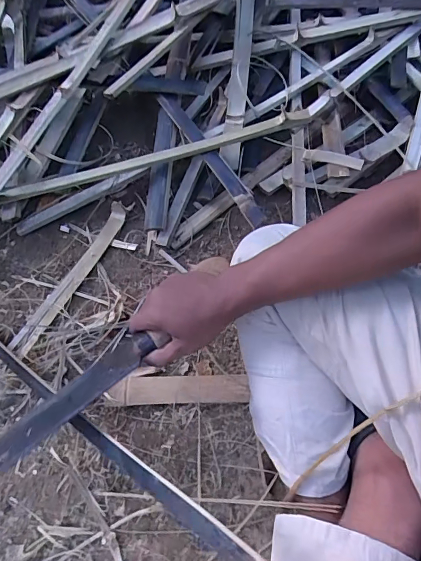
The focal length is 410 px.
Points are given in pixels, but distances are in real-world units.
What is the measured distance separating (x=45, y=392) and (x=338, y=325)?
371 mm

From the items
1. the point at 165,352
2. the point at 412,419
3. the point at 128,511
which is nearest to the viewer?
the point at 412,419

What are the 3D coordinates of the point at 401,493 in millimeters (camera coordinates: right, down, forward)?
(203, 226, 434)

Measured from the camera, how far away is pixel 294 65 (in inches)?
32.99

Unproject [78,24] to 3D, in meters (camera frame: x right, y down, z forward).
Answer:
(-0.310, -0.605, 0.963)

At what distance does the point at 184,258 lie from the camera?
74.0 cm

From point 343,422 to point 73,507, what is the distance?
38.3 centimetres

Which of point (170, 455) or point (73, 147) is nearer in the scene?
point (170, 455)

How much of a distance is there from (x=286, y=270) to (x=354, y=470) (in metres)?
0.25

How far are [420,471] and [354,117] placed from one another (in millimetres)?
707

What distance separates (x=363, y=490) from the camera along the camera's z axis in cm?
44.1

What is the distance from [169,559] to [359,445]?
0.28m

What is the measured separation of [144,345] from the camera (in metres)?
0.48

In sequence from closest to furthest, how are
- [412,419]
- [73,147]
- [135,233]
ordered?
[412,419]
[135,233]
[73,147]

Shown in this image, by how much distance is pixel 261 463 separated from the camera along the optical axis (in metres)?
0.59

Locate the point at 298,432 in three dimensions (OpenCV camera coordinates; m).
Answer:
(0.100, 0.172, 0.466)

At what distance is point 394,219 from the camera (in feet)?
1.18

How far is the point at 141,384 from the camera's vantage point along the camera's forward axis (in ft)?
2.05

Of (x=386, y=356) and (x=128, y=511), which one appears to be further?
(x=128, y=511)

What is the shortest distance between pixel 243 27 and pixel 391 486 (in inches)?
34.55

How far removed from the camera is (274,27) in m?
0.86

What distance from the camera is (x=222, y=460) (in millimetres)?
591
